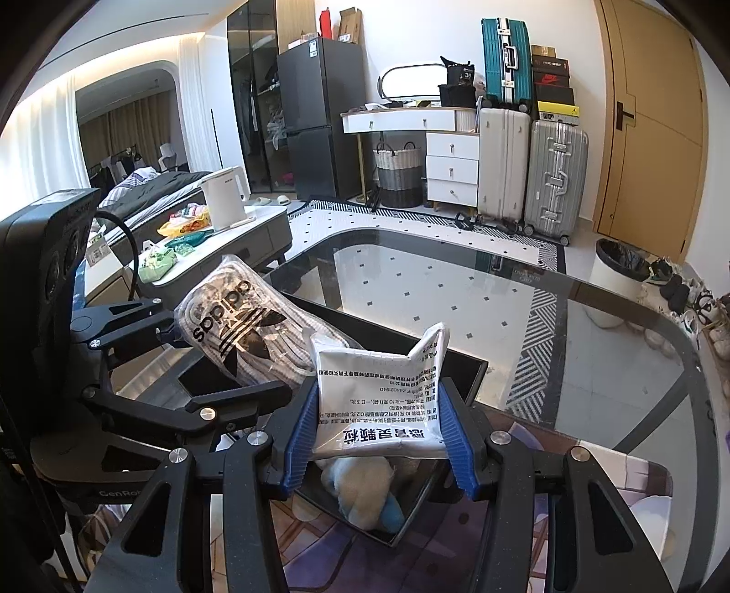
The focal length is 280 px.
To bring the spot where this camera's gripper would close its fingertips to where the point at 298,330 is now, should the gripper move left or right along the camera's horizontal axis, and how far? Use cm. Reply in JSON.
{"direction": "left", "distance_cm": 4.2}

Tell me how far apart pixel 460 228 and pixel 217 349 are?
5.355ft

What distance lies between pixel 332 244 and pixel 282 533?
1.476ft

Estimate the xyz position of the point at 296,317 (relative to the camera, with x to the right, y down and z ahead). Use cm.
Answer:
(-4.3, 0.0, 14.1)

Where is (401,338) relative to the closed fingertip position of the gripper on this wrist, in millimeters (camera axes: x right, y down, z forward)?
(14, -22, 62)

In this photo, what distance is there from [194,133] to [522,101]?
3280 millimetres

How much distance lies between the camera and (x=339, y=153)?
1.817m

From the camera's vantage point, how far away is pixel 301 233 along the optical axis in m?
1.641

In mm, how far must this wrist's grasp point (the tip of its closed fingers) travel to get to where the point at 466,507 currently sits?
114

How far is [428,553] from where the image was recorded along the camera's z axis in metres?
0.131

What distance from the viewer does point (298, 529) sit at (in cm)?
14.2

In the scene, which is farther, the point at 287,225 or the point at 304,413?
the point at 287,225

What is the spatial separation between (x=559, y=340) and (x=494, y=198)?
1.488 meters

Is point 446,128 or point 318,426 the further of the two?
point 446,128

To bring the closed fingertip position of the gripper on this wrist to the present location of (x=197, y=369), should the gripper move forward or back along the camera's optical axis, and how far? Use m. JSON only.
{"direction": "forward", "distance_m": 0.033}

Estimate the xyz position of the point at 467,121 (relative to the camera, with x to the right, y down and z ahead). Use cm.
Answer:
(51.8, -114.8, 129.1)

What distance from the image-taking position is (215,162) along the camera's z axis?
248.5cm

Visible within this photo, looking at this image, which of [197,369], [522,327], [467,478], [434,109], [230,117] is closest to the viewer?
[467,478]

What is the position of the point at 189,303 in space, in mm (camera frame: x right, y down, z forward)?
(-100, -8, 123)

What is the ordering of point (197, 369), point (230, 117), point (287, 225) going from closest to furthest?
point (197, 369) → point (287, 225) → point (230, 117)

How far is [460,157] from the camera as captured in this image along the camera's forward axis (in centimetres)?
143.8

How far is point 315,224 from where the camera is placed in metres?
1.744

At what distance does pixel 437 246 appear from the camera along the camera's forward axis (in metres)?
0.458

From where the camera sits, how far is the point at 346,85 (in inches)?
61.90

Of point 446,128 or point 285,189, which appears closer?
point 446,128

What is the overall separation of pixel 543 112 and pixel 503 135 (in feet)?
1.009

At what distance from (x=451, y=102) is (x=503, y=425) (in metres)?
1.756
